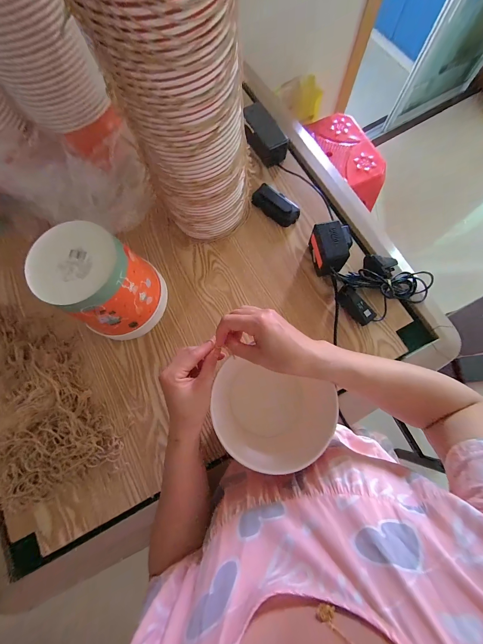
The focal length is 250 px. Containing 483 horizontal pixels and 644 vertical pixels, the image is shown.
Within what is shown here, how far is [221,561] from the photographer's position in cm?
25.0

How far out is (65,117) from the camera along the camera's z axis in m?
0.44

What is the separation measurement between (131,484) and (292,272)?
484 mm

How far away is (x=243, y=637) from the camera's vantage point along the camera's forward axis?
0.19 m

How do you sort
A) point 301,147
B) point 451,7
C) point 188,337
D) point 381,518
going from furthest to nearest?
1. point 451,7
2. point 301,147
3. point 188,337
4. point 381,518

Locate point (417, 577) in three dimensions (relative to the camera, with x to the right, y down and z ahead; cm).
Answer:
(12.7, 18.5, 18.0)

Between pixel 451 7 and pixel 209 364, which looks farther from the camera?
pixel 451 7

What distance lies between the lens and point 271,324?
277 millimetres

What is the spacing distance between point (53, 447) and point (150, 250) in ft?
1.30

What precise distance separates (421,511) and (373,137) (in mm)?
2006

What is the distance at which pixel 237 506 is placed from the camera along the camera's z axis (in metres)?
0.30

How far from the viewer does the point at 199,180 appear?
1.259 ft

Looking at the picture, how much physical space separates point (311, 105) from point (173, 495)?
4.004 ft

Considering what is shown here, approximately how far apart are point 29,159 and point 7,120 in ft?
0.18

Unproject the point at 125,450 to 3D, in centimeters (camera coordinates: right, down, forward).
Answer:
(-20.1, 22.3, 43.3)

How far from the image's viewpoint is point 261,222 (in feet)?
1.77

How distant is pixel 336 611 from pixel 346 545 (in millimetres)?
46

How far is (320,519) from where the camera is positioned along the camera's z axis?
0.25 metres

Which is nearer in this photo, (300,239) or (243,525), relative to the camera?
(243,525)

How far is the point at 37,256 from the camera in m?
0.35

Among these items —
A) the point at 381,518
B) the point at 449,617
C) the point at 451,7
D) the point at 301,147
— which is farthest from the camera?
the point at 451,7

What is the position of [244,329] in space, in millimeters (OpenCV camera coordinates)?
(4, 9, 282)

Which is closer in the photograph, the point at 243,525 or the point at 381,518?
the point at 381,518
